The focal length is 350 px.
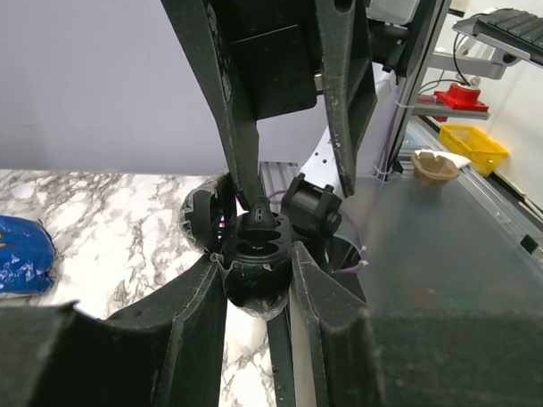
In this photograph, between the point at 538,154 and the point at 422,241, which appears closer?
the point at 422,241

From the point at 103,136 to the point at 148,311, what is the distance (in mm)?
759

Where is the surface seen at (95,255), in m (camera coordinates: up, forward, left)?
(-0.082, 0.552, 0.279)

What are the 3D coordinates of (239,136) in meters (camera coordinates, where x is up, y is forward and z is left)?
(0.032, 0.166, 0.015)

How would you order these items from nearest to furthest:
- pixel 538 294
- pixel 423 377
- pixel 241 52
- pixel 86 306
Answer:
1. pixel 423 377
2. pixel 241 52
3. pixel 86 306
4. pixel 538 294

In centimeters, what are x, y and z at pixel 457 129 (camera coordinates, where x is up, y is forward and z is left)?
(60.4, 282.1, -152.0)

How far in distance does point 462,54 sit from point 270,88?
0.70m

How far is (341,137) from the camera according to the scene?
14.7 cm

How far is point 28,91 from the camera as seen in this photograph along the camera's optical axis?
0.67m

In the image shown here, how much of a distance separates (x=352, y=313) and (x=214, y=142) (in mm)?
740

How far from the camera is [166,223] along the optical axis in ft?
2.08

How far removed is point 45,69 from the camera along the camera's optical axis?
64.8 centimetres

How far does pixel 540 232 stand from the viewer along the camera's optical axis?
71.6 cm

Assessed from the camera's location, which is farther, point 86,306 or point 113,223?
point 113,223

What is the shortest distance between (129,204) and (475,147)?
2.80 m

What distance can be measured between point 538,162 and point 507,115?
0.43 meters

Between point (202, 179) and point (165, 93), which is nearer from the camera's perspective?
point (165, 93)

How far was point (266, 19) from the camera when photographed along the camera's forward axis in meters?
0.18

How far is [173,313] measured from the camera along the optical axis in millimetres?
76

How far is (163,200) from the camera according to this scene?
2.253 ft

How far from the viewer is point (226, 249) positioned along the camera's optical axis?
12.3cm

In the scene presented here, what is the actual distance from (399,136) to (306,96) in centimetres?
65.3

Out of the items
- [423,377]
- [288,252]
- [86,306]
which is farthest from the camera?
[86,306]
